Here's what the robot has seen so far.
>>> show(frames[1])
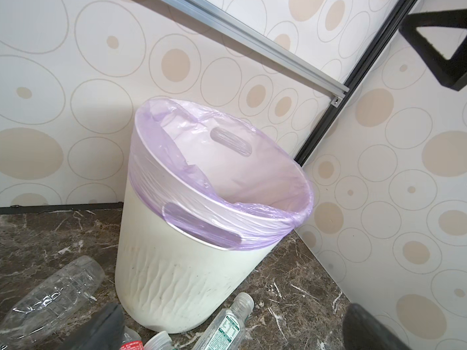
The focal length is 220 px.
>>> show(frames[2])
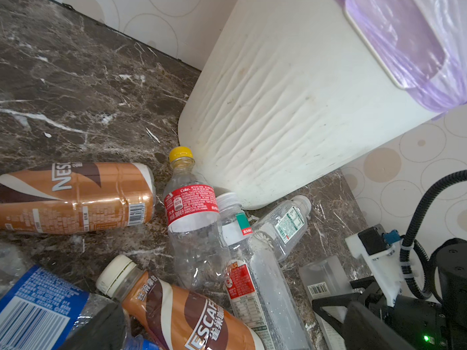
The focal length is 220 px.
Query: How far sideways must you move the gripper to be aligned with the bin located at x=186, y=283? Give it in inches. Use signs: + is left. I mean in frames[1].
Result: 2.3
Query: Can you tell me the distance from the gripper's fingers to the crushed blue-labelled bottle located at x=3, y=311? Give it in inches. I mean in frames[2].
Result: 5.3
